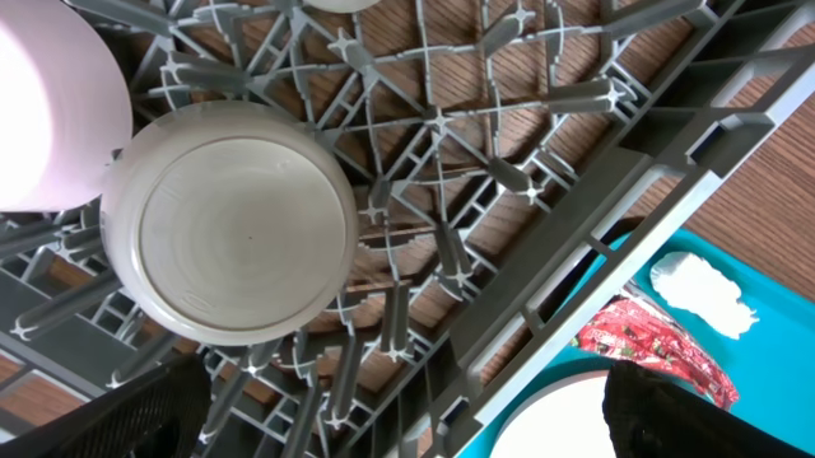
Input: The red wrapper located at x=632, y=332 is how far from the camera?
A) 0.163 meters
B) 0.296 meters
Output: B
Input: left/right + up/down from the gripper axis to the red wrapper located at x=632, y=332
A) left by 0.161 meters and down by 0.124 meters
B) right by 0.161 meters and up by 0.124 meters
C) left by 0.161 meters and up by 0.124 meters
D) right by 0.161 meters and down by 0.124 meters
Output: D
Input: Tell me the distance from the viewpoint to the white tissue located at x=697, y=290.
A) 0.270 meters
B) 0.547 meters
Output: A
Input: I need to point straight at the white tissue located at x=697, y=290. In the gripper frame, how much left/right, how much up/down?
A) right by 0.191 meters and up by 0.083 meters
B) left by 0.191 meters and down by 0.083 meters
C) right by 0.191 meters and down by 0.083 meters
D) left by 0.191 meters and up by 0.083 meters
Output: C
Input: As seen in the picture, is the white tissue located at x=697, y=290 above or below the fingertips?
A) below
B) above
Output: B
